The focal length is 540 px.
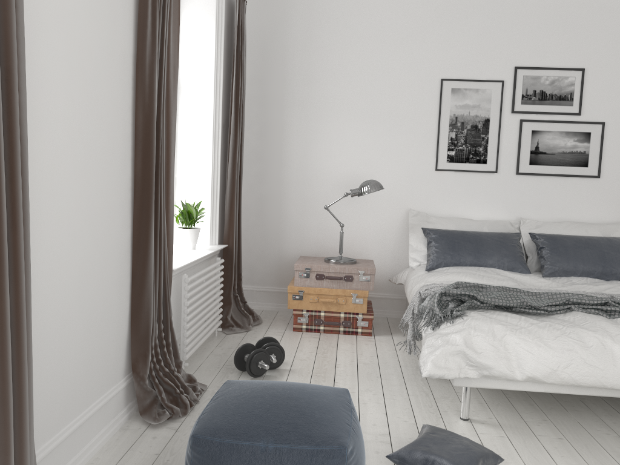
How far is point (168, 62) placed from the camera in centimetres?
278

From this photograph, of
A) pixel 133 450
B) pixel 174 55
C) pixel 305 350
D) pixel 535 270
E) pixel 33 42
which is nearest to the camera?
pixel 33 42

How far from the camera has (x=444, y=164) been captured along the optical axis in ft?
15.8

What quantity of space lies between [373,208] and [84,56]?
3227 mm

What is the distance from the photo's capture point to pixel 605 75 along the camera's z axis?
467 centimetres

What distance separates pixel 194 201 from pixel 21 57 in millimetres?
2724

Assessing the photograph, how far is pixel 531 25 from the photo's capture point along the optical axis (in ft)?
15.4

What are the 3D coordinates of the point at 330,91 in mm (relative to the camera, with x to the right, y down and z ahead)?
(189, -1279, 4858)

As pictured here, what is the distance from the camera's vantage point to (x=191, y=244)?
390 cm

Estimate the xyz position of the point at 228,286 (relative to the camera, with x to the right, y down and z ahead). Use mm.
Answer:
(-654, 430, 4313)

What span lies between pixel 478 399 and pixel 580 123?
288 cm

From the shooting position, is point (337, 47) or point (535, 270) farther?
point (337, 47)

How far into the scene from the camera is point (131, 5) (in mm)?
2473

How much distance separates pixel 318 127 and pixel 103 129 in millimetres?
2846

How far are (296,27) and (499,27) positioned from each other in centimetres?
179

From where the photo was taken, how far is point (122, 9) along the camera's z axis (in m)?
2.38

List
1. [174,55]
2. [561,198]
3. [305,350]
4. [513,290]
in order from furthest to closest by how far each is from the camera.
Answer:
[561,198] → [305,350] → [513,290] → [174,55]

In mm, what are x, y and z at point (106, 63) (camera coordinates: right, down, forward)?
(-854, -709, 2251)

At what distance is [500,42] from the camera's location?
15.5 feet

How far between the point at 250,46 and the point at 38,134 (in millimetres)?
3394

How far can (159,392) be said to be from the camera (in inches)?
104

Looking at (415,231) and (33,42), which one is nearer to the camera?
(33,42)

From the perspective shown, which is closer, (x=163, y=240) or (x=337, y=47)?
(x=163, y=240)
